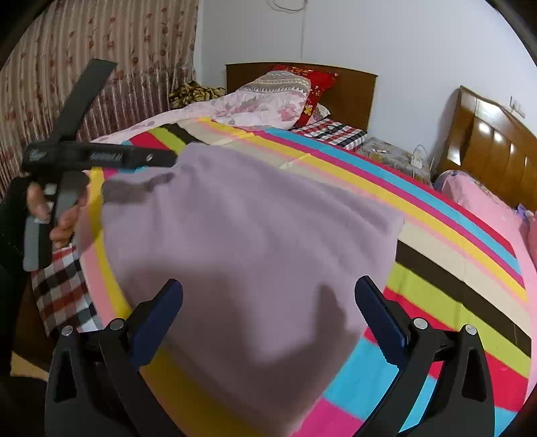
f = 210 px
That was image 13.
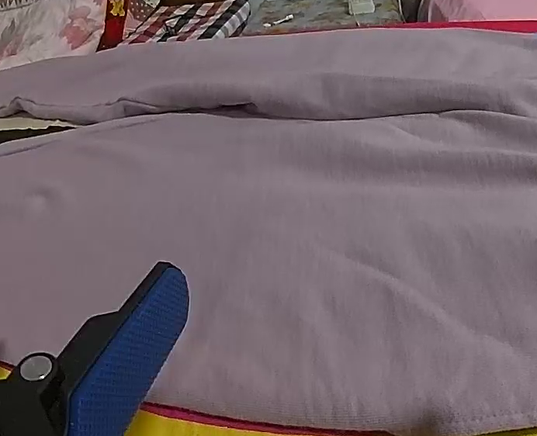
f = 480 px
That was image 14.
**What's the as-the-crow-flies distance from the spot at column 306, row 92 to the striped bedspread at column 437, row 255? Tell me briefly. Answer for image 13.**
About 120.5 cm, straight-line.

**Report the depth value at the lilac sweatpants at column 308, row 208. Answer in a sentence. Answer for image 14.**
The camera is 27.6 cm from the lilac sweatpants at column 308, row 208.

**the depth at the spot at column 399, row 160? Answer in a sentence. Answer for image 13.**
That's 103.3 cm.

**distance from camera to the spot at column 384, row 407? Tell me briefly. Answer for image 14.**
Approximately 16.8 cm.

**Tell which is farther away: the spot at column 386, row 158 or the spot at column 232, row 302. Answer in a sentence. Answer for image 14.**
I think the spot at column 386, row 158.

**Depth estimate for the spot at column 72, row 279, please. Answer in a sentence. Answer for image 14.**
It's roughly 26.4 cm from the lens.

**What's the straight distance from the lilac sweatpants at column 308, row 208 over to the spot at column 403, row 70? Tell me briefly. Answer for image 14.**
About 22.0 cm, straight-line.

